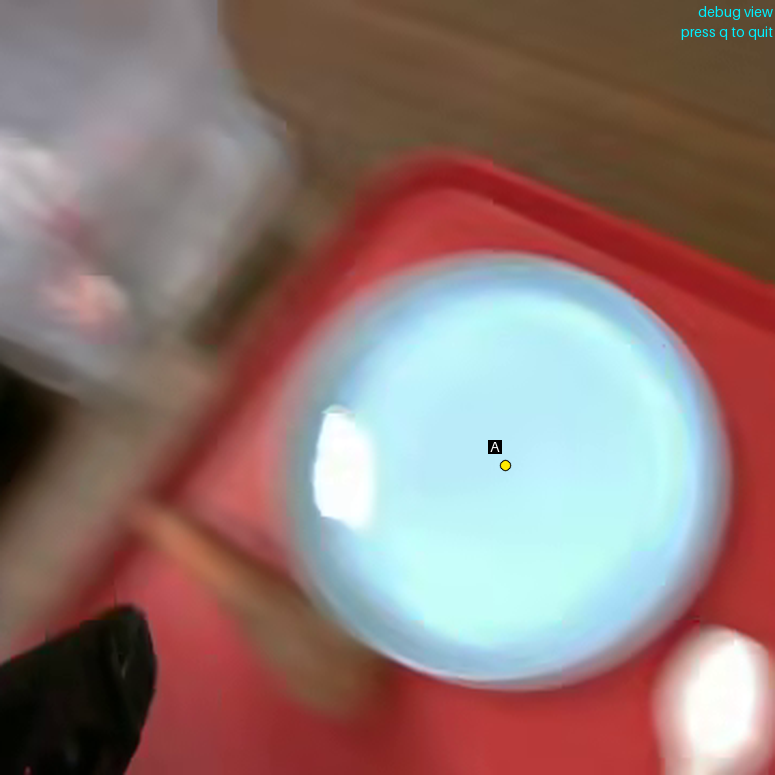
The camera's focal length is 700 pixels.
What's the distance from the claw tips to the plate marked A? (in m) About 0.213 m from the plate marked A.
